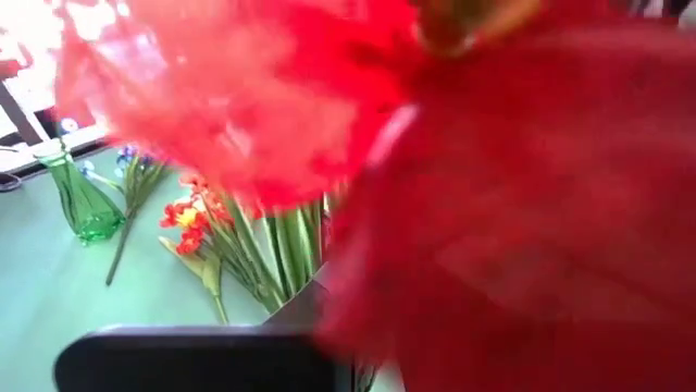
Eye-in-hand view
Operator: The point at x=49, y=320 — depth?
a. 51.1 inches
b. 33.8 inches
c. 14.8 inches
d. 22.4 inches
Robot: c
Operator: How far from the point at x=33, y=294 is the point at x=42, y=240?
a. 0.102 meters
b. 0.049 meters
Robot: a
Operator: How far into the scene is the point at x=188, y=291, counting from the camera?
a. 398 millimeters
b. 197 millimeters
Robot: a
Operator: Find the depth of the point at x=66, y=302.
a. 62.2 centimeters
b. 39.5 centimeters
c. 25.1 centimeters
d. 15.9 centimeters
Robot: b
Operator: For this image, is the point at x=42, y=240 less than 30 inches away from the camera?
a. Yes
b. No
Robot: a
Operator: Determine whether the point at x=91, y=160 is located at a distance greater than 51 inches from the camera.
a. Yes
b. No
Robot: b
